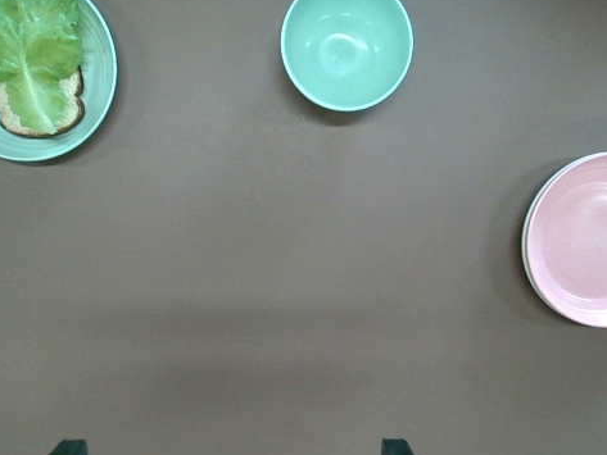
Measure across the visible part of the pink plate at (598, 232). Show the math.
Physical size: about 19.5 cm
Opposite edges: (598, 154), (598, 326)
Size in the image = 326 - 154 = 172 px
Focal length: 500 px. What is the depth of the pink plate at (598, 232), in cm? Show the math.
Distance = focal length * physical size / size in the image = 500 * 19.5 / 172 = 56.7 cm
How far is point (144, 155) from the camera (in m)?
0.560
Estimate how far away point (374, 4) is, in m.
0.518
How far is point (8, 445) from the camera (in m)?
0.597
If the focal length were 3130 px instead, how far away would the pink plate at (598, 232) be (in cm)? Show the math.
Distance = focal length * physical size / size in the image = 3130 * 19.5 / 172 = 354.9 cm
